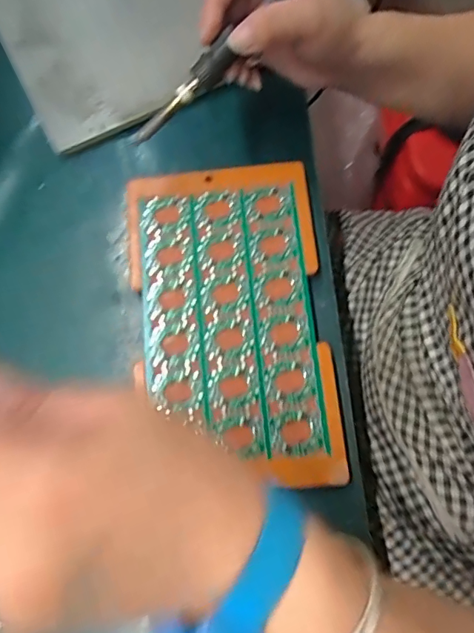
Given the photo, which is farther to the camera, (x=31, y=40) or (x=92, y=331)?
(x=31, y=40)

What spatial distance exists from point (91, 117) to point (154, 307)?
181 mm

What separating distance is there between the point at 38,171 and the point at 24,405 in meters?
0.279

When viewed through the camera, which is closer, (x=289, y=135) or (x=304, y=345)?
(x=304, y=345)

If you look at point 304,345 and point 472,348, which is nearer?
point 472,348

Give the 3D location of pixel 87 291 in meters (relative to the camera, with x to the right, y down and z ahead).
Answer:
(-0.116, -0.019, 0.342)

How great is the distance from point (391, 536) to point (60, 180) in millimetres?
406

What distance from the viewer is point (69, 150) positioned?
0.373 meters

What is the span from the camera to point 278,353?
311 mm

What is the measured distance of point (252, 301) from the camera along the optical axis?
32.2 cm

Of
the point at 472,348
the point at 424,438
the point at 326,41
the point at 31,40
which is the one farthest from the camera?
the point at 31,40

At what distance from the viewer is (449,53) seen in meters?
0.364

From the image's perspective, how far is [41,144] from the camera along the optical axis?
375 millimetres

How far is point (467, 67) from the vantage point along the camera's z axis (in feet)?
1.221

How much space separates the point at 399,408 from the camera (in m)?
0.352

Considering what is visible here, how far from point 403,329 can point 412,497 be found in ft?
0.443

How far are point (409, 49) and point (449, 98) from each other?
0.198 ft

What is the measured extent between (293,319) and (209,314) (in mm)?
60

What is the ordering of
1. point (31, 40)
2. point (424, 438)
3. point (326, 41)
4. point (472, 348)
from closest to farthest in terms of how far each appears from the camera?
point (472, 348) → point (326, 41) → point (424, 438) → point (31, 40)

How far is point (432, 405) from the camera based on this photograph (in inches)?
13.20

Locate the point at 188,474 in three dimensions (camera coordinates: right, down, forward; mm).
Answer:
(-16, 51, 143)

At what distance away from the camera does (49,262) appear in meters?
0.351

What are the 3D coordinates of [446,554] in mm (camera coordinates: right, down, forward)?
(164, 186, 346)
